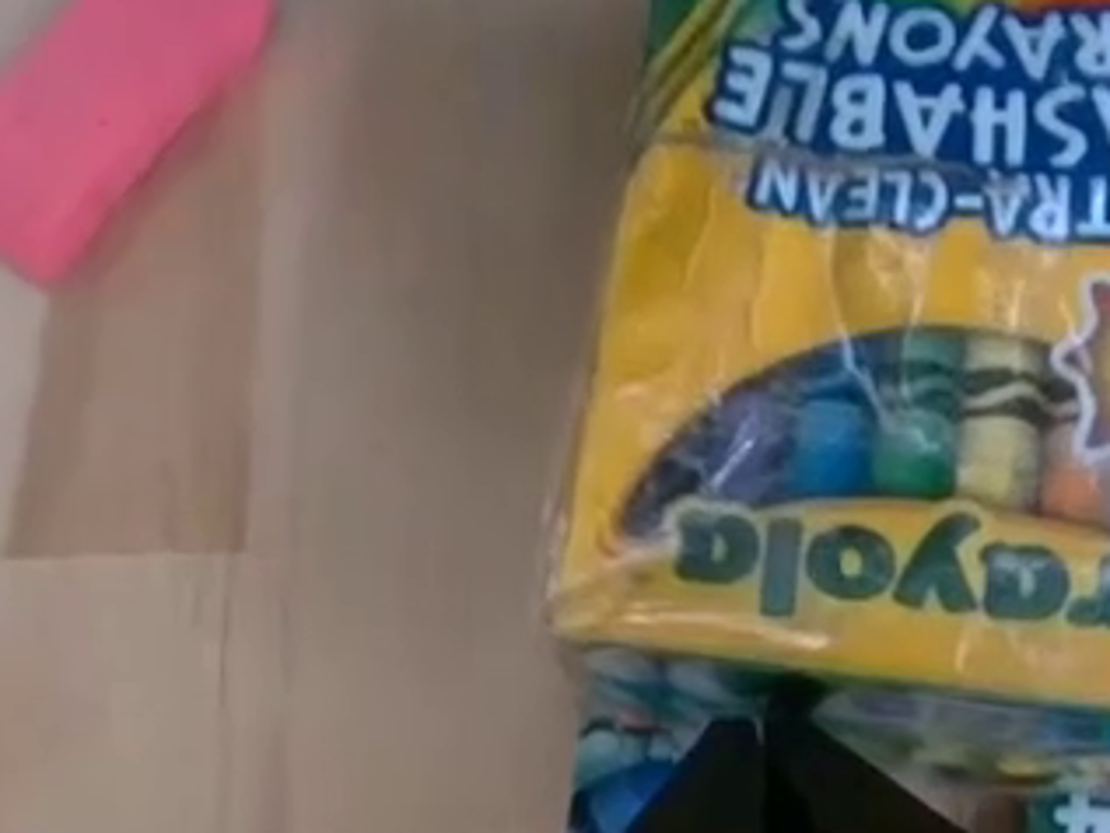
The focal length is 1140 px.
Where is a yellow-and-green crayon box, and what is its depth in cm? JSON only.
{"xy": [950, 491], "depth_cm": 10.0}
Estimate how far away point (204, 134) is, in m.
0.147
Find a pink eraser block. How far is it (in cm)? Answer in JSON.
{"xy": [159, 36], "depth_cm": 14.6}
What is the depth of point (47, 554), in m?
0.138
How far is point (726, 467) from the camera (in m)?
0.103
